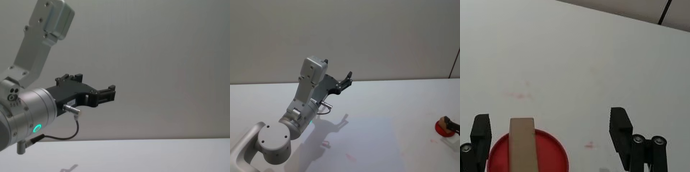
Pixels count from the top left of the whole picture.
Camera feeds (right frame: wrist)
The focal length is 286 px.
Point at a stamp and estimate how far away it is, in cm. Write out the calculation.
Location: (522, 150)
Edges: (508, 151), (536, 151)
Size in the image = 536 - 508 = 28 px
Physical size ≈ 2.0 cm
Depth = focal length · physical size / size in the image = 286 · 2.0 / 28 = 20.4 cm
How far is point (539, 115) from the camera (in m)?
0.29
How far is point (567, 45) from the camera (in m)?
0.36
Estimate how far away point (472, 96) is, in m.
0.29
